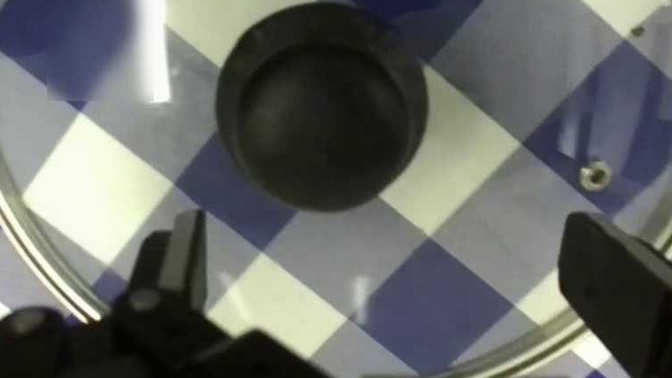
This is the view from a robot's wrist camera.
Please tell me the depth of the point at [454, 232] as seen from the camera. Measure in mm. A rough figure will do. Answer in JSON.
Answer:
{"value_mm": 236}
Next, the distance between the point at [448, 242] and the point at [82, 51]. Measure in mm. A rough figure will do. Answer in JSON.
Answer:
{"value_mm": 144}
Give me the depth of the point at [302, 160]. Measure in mm. A rough figure will do. Answer in JSON.
Answer:
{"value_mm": 164}
From where this photo was taken, how far away is the point at [314, 142] (mm)? A rough figure will do. Answer in JSON.
Answer:
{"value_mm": 163}
How far into the scene is the point at [82, 51], counting from the camera (mm)? A rough figure will do. Answer in JSON.
Answer:
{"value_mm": 211}
Tell me how far into the scene the point at [355, 163] sits, measured from the camera. Measure in mm. A rough figure will do. Answer in JSON.
Answer:
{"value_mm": 165}
